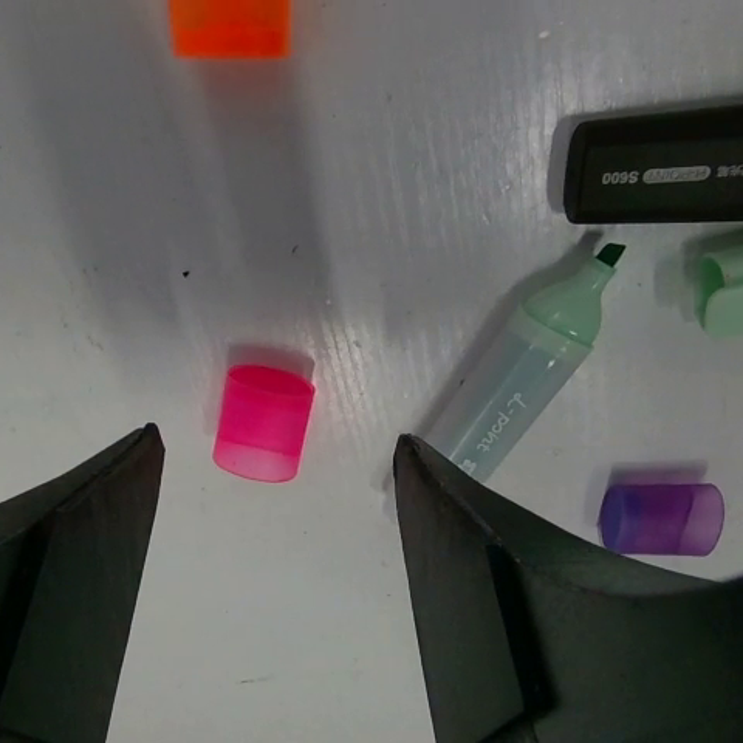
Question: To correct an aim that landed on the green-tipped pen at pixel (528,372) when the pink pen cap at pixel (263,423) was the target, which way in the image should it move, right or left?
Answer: Left

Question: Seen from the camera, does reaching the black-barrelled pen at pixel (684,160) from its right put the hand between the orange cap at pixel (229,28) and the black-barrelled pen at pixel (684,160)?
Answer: No

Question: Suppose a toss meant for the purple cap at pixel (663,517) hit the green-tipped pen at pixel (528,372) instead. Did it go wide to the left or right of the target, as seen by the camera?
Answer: Left

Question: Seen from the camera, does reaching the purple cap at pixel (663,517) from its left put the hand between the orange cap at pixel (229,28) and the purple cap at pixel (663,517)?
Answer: Yes

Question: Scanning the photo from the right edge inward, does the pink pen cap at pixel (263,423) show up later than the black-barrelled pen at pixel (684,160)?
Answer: Yes

